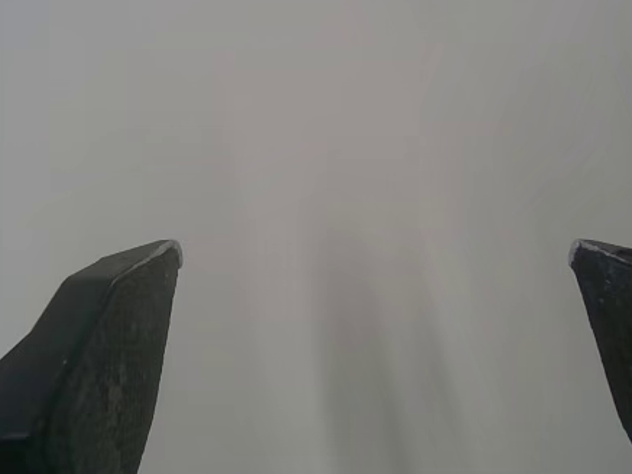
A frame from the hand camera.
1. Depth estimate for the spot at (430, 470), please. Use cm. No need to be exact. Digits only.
16
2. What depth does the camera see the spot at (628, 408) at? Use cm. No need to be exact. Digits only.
8
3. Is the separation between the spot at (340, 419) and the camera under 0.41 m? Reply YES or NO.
YES.
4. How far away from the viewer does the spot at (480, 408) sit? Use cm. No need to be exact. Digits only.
16
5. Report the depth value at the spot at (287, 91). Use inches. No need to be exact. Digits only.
8
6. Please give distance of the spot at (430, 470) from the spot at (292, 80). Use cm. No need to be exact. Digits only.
14
